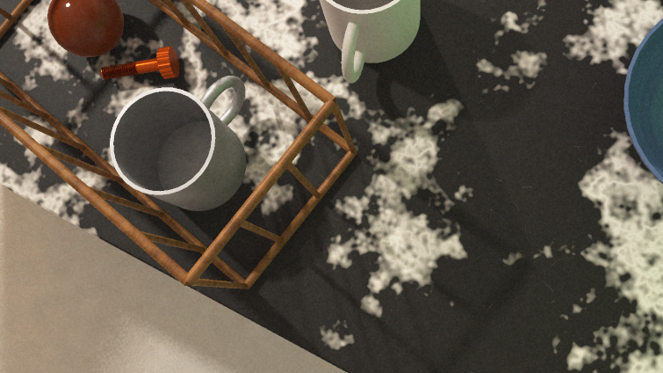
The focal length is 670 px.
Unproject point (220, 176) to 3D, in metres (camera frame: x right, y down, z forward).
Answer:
(-0.091, -0.008, 0.547)

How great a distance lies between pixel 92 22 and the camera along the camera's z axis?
586 mm

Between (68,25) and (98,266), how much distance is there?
1.05 m

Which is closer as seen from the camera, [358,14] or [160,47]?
[358,14]

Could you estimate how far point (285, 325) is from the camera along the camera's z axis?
578 mm

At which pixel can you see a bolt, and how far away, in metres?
(146, 66), 0.614 metres

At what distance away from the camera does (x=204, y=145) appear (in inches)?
24.03

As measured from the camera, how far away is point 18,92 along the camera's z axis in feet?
2.09

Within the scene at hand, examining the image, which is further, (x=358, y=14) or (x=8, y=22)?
(x=8, y=22)

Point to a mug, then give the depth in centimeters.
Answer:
(372,25), 52.5 centimeters

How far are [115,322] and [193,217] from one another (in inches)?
40.01

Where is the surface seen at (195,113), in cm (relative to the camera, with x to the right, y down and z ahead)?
(-12.1, -6.4, 58.9)

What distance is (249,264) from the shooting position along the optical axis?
1.938ft

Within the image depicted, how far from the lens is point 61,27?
1.923 ft

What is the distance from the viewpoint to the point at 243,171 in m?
0.60

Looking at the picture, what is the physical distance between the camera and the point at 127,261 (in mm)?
1530

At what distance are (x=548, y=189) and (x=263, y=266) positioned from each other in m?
0.25

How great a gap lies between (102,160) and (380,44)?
277 mm

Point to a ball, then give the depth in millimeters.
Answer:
[85, 19], 583 millimeters
